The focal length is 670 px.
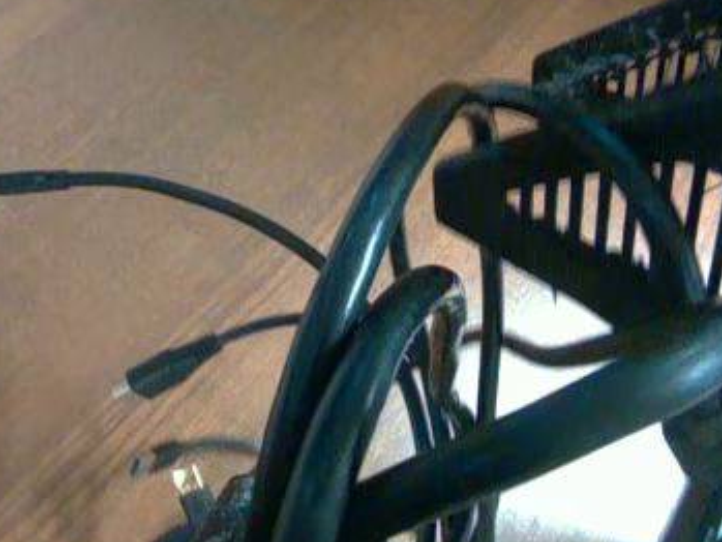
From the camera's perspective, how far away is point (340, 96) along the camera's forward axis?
1.803ft

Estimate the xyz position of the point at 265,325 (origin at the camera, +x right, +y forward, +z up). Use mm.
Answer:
(-65, 453, -37)

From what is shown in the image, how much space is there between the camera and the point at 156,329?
43.2 centimetres

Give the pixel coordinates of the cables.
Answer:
(354,379)

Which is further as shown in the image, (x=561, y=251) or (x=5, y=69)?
(x=5, y=69)

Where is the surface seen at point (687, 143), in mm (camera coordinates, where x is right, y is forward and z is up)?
(54, 116, 21)

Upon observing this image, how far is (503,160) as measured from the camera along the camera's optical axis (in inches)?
5.27

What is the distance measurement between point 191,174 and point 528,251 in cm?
38.7

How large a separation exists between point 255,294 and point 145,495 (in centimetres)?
14.8

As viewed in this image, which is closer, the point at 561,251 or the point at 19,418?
the point at 561,251

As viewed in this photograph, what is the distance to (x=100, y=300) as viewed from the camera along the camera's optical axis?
43.1cm

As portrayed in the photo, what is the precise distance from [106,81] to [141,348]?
8.51 inches

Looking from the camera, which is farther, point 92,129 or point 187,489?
point 92,129

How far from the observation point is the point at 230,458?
41.1 cm

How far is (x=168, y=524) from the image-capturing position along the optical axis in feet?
1.271

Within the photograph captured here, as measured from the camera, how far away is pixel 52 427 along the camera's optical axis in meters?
0.392

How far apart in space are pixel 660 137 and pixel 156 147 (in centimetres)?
42.7

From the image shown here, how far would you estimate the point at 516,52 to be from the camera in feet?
2.030
